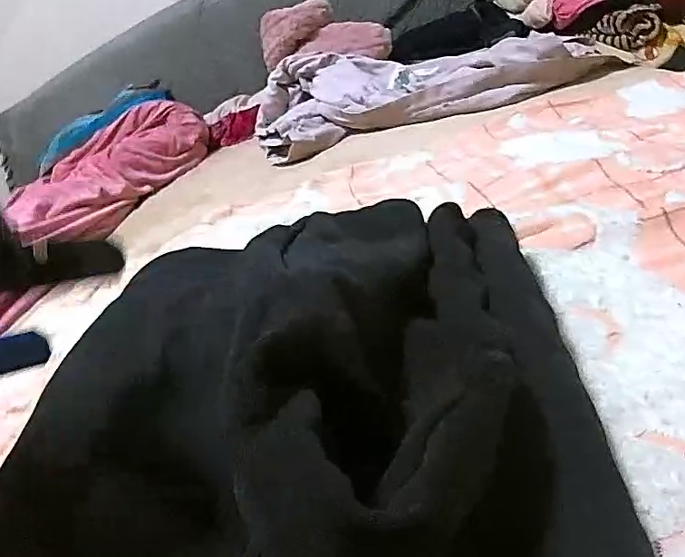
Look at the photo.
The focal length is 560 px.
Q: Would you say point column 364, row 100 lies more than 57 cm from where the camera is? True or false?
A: true
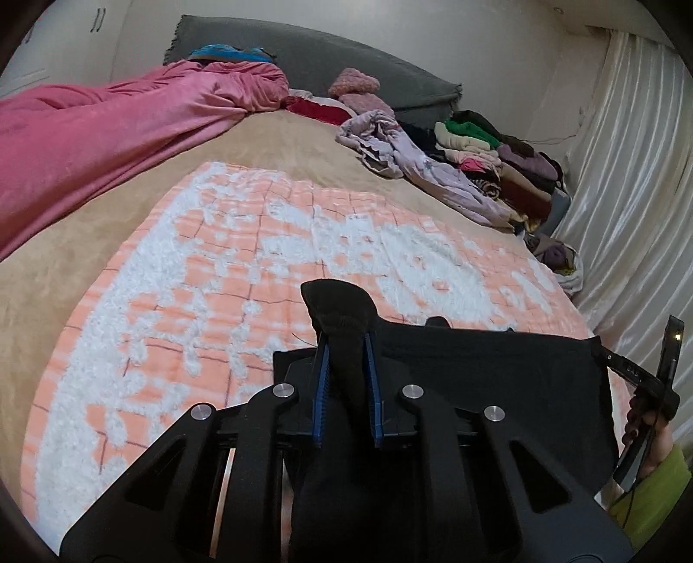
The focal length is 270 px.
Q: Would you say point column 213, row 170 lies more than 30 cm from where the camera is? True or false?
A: true
